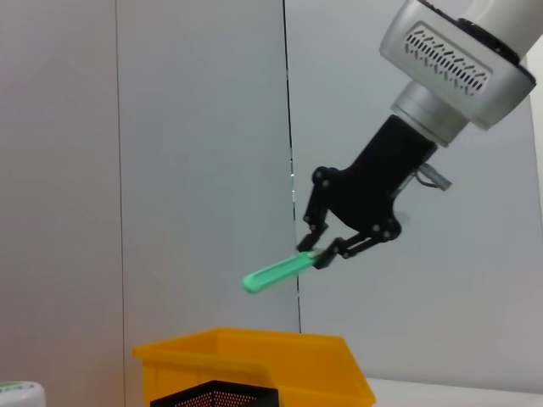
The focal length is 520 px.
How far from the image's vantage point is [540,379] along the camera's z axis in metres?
0.751

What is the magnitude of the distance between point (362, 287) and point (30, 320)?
1.790 feet

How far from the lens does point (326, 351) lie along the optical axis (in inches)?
22.25

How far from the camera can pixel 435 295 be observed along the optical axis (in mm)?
829

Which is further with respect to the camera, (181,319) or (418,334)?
(418,334)

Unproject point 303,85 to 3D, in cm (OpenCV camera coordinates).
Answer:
(7.0, -22.7, 97.2)

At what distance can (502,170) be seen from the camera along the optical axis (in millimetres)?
793

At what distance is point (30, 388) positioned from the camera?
17.4 centimetres

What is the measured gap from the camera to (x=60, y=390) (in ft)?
1.785

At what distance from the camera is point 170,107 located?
723 mm

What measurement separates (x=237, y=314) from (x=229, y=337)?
15.1 cm

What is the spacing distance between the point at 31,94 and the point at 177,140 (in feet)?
0.715

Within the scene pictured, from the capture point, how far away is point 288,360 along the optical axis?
595 mm

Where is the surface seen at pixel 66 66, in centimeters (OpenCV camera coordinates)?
(-22.5, -15.8, 59.0)

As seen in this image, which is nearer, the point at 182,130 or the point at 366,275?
the point at 182,130

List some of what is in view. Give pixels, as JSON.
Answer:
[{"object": "green art knife", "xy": [273, 273]}]

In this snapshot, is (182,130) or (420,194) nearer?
(182,130)

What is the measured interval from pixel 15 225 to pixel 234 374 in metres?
0.263
